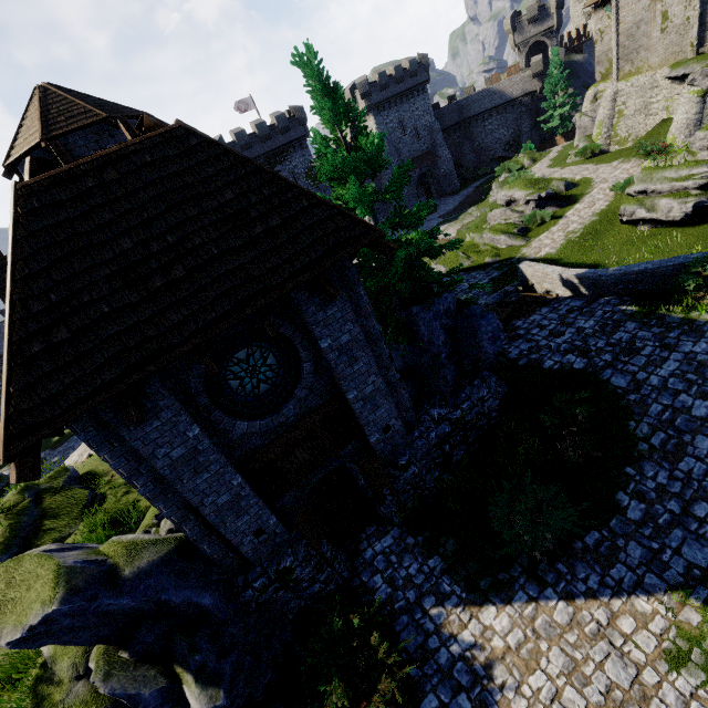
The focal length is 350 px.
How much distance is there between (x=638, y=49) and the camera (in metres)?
26.0

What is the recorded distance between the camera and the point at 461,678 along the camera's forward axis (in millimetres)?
7211

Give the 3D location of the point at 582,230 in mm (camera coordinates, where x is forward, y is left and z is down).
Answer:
(20781, -13410, -7241)

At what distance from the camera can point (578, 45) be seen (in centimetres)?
4928

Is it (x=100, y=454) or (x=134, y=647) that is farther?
(x=134, y=647)

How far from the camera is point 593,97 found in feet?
104

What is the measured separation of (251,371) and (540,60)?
195 feet

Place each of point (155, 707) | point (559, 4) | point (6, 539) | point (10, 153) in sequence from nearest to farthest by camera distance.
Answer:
point (155, 707) < point (6, 539) < point (10, 153) < point (559, 4)

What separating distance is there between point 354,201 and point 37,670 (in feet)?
43.6

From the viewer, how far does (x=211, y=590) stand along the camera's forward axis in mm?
7652

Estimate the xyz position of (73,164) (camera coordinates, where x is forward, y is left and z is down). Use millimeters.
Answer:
(6086, 4821, -3262)

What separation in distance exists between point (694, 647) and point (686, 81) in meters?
33.1

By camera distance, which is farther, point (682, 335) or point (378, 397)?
point (682, 335)

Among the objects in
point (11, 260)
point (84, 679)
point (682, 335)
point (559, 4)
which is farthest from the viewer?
point (559, 4)

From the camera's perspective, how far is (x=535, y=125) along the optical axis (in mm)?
49562

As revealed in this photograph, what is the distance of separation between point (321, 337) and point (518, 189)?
26861 mm

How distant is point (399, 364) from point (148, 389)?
700cm

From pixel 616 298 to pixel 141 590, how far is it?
51.3ft

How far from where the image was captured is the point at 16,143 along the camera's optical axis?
14.0 m

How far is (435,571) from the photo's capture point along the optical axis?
8797 millimetres

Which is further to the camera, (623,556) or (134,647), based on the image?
(623,556)

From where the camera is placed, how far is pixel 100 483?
48.6 ft

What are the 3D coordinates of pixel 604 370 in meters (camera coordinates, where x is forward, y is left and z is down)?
(10.06, -7.12, 0.46)
